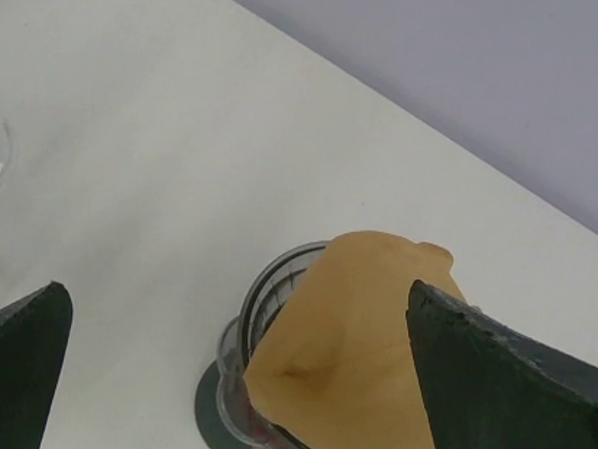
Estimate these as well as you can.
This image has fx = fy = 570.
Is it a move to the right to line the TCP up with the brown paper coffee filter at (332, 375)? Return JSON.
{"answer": true}
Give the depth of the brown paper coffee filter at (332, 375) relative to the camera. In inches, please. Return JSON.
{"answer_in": 8.8}
